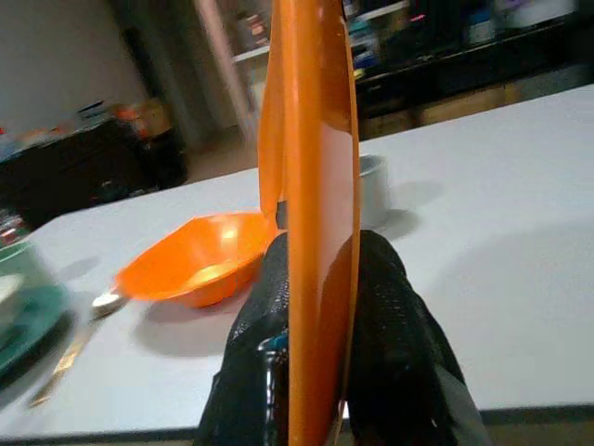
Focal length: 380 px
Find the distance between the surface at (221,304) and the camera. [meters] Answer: 0.405m
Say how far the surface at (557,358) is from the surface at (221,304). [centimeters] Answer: 29.9cm
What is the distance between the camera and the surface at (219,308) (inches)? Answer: 15.7in
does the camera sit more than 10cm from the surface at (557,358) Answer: Yes
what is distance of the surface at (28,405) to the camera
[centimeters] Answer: 35.4cm
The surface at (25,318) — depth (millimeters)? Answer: 458mm
